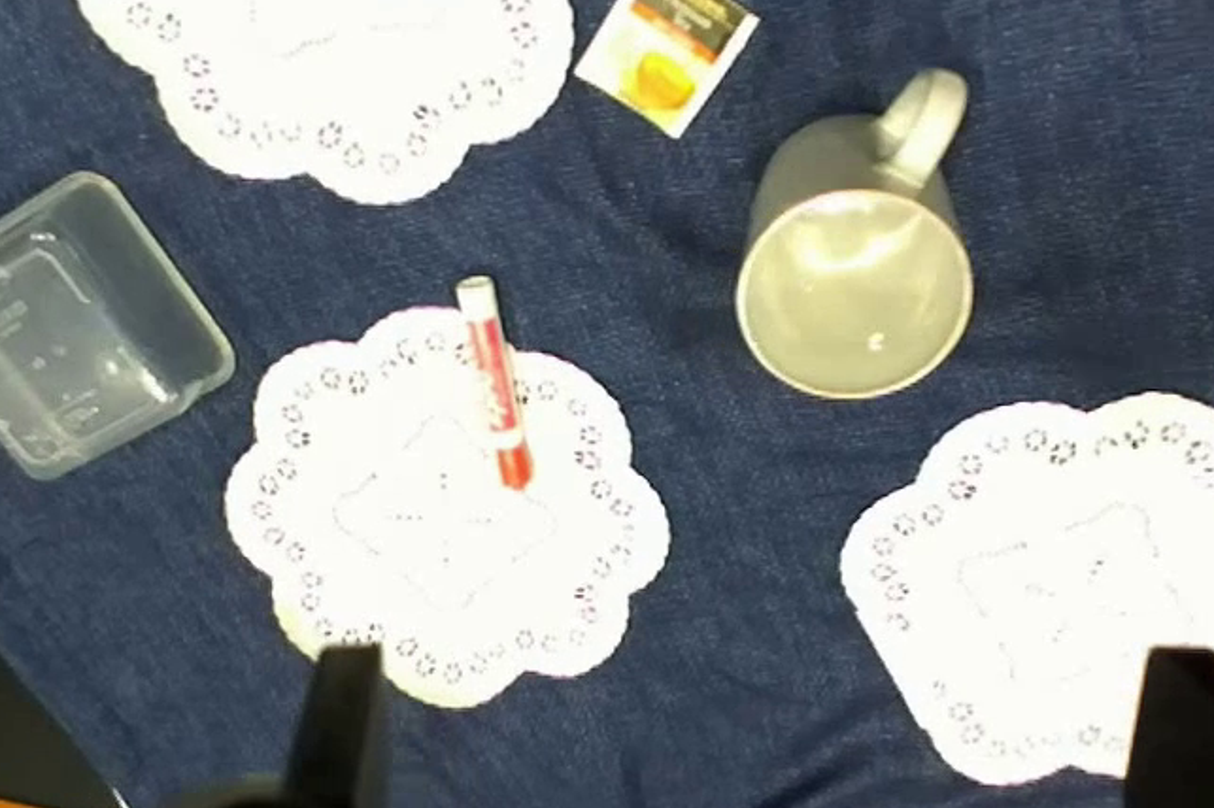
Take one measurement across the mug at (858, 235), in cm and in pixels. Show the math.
Physical size: about 8.0 cm
Edges: (747, 240), (959, 232)
Apparent size = sqrt((959 - 747)^2 + (240 - 232)^2) = 212 px
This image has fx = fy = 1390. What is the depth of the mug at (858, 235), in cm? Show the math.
Distance from the camera = focal length * physical size / apparent size = 1390 * 8.0 / 212 = 52.5 cm
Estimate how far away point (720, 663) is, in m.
0.830
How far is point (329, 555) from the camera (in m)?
0.824
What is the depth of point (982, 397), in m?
0.702
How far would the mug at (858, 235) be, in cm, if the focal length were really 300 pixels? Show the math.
Distance from the camera = focal length * physical size / apparent size = 300 * 8.0 / 212 = 11.3 cm
